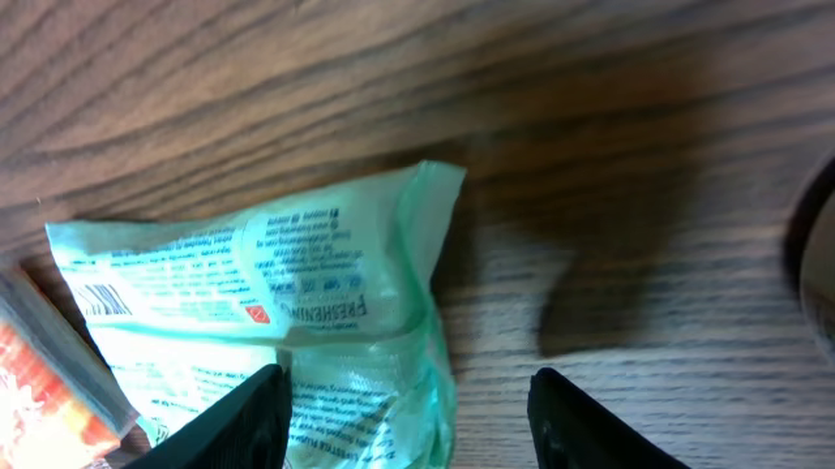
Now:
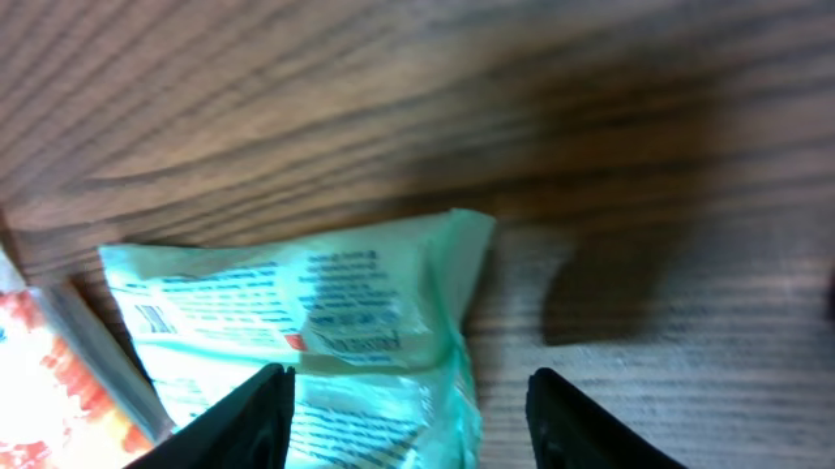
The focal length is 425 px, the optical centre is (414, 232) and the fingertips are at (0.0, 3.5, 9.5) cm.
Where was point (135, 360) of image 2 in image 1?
[93, 347]
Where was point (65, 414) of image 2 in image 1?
[16, 407]
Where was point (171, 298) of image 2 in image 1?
[122, 274]
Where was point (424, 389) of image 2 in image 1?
[394, 356]
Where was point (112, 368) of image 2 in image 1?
[69, 356]
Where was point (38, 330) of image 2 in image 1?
out of view
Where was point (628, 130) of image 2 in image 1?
[602, 74]
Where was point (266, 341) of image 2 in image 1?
[226, 316]
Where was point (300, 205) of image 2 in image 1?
[260, 171]
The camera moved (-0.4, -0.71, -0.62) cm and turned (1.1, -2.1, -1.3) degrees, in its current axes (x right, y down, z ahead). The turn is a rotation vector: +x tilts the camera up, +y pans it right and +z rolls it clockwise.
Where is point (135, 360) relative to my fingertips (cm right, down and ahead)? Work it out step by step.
Match in image 1: (93, 347)
Lens distortion: small
With the camera's turn undone = (93, 347) rotated by (-1.1, 2.1, 1.3) degrees = (113, 346)
Disparity in x = 113 - 135 = -22 px
Pixels from centre = 113 - 414 = -301 px
Depth = (focal length * move right - pixels from centre * move ahead) / disparity = (425 * (-0.4) - (-301) * (-0.62)) / (-22) = (-170 - 186.62) / (-22) = -356.62 / (-22) = 16.2 cm
Right of the camera ≈ -10.8 cm
Down from the camera ≈ 4.9 cm
From the fingertips = (right, down, depth) - fingertips = (-10.8, 4.9, 16.2) - (0.0, 3.5, 9.5) = (-10.8, 1.4, 6.7) cm
Would closing now pinch that exact spot? no
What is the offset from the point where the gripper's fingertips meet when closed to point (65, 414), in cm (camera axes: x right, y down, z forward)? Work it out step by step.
Match in image 1: (16, 407)
Lens distortion: small
With the camera's turn undone = (16, 407) rotated by (-1.1, 2.1, 1.3) degrees = (38, 402)
Disparity in x = 38 - 65 = -27 px
Pixels from centre = 38 - 414 = -376 px
Depth = (focal length * move right - pixels from centre * move ahead) / disparity = (425 * (-0.4) - (-376) * (-0.62)) / (-27) = (-170 - 233.12) / (-27) = -403.12 / (-27) = 14.9 cm
Right of the camera ≈ -12.4 cm
Down from the camera ≈ 6.5 cm
From the fingertips = (right, down, depth) - fingertips = (-12.4, 6.5, 14.9) - (0.0, 3.5, 9.5) = (-12.4, 3.0, 5.4) cm
Would closing now pinch that exact spot? no
